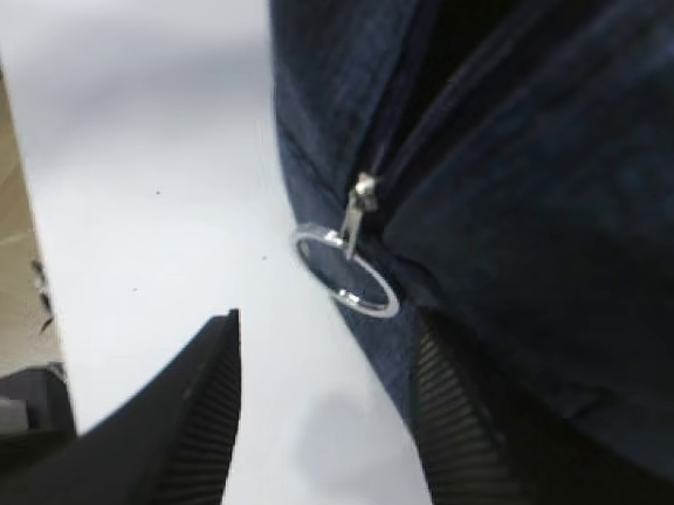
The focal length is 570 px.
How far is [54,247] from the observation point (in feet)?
0.72

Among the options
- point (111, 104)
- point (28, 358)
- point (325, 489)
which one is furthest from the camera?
point (28, 358)

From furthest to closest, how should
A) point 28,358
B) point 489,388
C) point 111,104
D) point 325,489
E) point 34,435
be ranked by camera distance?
point 28,358 → point 34,435 → point 111,104 → point 325,489 → point 489,388

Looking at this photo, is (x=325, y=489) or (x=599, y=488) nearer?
(x=599, y=488)

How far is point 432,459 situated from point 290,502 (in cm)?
9.2

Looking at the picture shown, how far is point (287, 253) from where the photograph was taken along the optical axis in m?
0.22

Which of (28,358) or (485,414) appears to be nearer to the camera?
(485,414)

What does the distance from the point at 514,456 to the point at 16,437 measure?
0.82m

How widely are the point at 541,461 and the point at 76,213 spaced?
0.20 metres

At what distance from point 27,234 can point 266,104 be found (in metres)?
1.02

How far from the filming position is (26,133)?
0.789 ft

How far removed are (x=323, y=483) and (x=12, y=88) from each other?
0.21 meters

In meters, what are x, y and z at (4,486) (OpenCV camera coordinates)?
(-0.037, 0.026, 0.065)

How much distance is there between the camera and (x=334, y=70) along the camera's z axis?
0.09m

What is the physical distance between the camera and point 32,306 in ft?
3.39

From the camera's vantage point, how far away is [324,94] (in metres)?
0.09

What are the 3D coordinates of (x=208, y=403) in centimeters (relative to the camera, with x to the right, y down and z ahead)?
(-2.1, 2.4, 9.4)

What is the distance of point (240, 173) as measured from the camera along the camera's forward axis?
0.23 m

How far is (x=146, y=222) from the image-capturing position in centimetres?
22.4

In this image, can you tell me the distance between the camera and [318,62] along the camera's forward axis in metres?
0.09

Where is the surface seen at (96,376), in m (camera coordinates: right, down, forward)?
(-0.083, 0.043, 0.199)

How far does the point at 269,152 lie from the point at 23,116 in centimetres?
10.7

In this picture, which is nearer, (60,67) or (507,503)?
(507,503)
